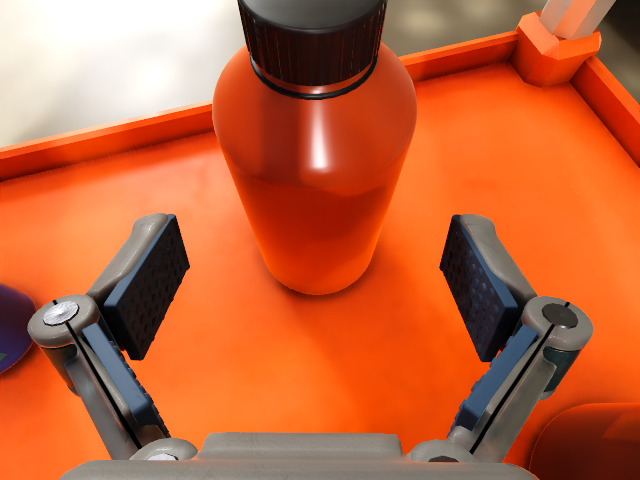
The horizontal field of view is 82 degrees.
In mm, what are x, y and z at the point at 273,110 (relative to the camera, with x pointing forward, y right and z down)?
(106, -13, -37)

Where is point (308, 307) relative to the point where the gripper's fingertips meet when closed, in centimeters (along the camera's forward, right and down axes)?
(8.5, -0.5, 4.1)

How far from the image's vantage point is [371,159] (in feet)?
0.367

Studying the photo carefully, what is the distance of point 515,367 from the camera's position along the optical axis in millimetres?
79

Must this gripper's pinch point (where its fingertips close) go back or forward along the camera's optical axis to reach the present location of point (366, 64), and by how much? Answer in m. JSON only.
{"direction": "back", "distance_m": 0.036}

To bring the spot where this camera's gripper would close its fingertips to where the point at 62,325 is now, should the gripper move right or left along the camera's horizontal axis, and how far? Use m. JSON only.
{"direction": "left", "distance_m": 0.059}

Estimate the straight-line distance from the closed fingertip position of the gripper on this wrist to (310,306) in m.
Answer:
0.094

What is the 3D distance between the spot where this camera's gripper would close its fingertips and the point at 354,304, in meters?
0.097

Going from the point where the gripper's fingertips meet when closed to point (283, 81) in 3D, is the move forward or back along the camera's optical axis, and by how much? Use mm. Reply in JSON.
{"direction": "back", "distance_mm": 35}

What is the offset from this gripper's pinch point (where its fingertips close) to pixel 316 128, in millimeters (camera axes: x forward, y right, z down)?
(-31, 1, -32)

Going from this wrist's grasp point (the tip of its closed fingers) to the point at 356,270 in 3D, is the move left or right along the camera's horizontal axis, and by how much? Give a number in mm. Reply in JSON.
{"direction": "right", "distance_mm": 22}

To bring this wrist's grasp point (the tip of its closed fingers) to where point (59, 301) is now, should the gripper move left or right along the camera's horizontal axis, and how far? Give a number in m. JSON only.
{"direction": "left", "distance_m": 0.064}

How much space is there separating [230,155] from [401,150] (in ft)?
0.182

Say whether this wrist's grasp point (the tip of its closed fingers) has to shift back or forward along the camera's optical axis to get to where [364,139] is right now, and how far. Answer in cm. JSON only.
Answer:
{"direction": "back", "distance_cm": 2.7}

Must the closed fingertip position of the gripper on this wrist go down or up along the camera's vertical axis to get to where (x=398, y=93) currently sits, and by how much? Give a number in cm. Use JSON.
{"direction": "up", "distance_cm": 4.6}

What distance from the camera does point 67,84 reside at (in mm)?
502

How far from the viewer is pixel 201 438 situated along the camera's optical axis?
0.192 m

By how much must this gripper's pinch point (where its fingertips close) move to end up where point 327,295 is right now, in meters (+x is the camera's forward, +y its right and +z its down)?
(0.088, 0.007, 0.034)

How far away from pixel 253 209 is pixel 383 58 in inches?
2.78

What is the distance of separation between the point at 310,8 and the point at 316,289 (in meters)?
0.148
